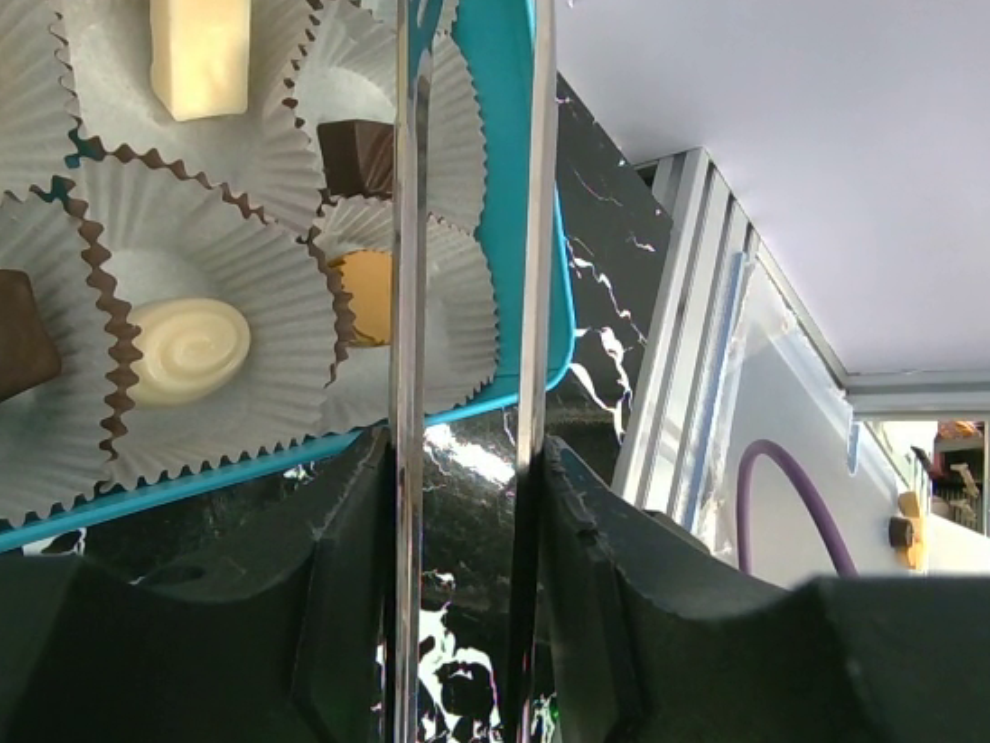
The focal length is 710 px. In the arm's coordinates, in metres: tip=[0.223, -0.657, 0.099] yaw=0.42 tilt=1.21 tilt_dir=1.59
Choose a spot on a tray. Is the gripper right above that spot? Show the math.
Tray: pixel (494, 28)
Spot straight below the gripper: (267, 455)
Gap right in the image ≈ 0.039 m
Gap up in the image ≈ 0.133 m
Image right, in the arm's axes = (cos(yaw), sin(yaw)) = (cos(0.42), sin(0.42)) = (0.913, 0.408)
Image up, in the arm's axes = (-sin(yaw), cos(yaw)) = (-0.408, 0.913)
Move = gap right × image right + gap up × image up = 0.039 × (0.913, 0.408) + 0.133 × (-0.408, 0.913) = (-0.019, 0.137) m
Target = tip + move = (0.223, -0.657) + (-0.019, 0.137) = (0.204, -0.520) m
Length of the move = √((-0.019)² + 0.137²) = 0.138 m
Lined up (within 0.02 m)? 0.138 ≥ 0.02, so no
